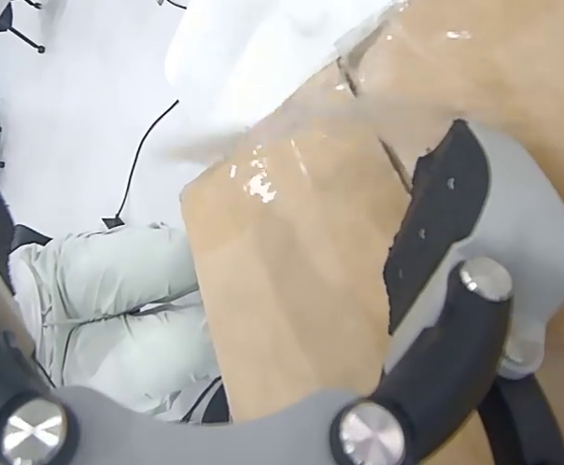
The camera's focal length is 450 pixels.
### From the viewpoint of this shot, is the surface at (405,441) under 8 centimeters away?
yep

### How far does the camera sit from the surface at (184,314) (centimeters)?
82.0 centimeters

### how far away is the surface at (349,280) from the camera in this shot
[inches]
6.2 inches

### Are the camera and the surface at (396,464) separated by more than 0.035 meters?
yep

